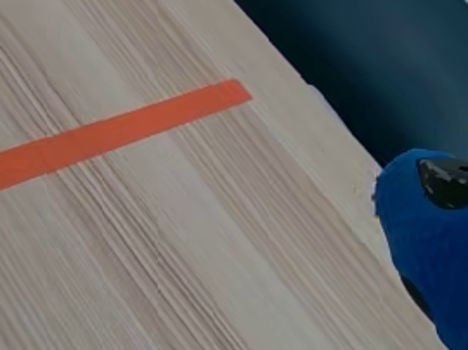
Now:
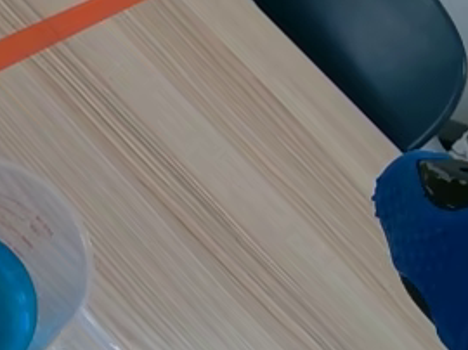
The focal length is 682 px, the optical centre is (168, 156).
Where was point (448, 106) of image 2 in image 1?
out of view
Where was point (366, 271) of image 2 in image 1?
out of view
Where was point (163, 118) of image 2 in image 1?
[218, 266]
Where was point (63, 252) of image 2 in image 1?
out of view
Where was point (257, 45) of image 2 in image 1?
[348, 181]
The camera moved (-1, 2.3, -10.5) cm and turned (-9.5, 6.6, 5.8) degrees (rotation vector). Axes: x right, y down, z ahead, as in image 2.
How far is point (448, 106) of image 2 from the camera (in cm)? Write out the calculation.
Same point in image 1: out of view, so can't triangulate
Estimated depth ≈ 58.4 cm
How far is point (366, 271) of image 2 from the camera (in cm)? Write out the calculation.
Same point in image 1: out of view, so can't triangulate
Estimated depth ≈ 48.7 cm
